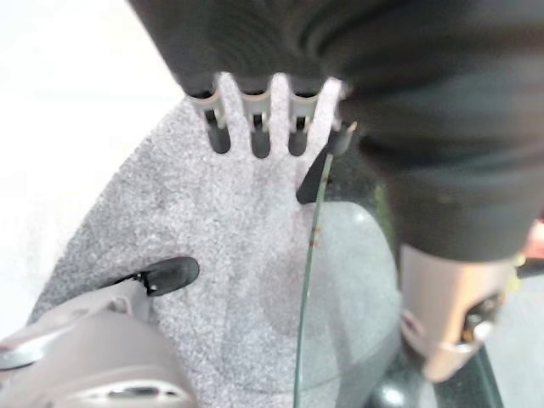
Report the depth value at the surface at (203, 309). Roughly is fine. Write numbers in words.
sixty centimetres
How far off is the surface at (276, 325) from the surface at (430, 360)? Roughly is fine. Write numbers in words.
fifty-six centimetres
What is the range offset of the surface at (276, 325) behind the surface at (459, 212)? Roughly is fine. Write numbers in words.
fifty-nine centimetres
